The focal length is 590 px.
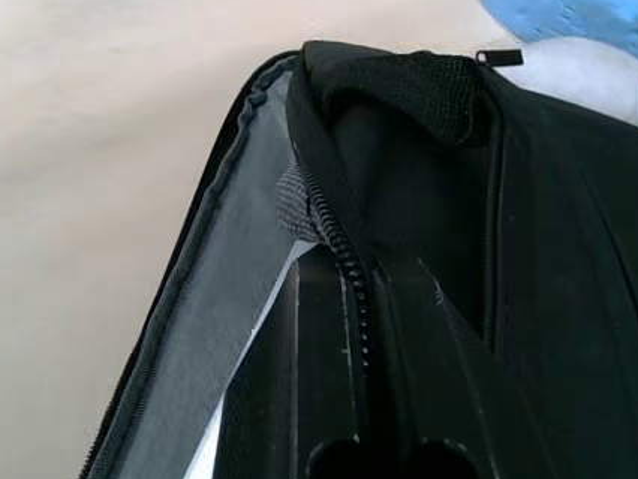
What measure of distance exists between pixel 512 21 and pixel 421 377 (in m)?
0.340

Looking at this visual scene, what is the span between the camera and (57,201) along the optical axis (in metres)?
0.230

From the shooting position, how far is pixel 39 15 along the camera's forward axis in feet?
0.925

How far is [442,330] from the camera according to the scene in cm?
6.9

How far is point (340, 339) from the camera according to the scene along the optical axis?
0.067 m

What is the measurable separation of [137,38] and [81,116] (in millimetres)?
58

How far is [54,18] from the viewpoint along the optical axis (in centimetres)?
28.3

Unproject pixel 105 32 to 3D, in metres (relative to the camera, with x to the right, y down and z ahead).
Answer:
(-0.107, -0.104, 0.285)

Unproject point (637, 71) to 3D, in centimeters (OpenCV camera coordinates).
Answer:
(15.9, -8.4, 29.0)

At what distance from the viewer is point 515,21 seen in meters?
0.349

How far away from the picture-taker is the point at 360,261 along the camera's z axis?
0.256 feet

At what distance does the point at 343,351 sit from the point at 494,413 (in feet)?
0.055

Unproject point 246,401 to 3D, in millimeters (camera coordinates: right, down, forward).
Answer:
(-8, 17, 64)

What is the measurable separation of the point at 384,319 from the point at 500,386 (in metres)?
0.015

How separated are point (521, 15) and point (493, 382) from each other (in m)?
0.335

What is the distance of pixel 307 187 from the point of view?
0.093 m

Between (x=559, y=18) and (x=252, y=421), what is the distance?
13.53 inches

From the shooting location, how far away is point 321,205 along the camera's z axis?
8.9 centimetres
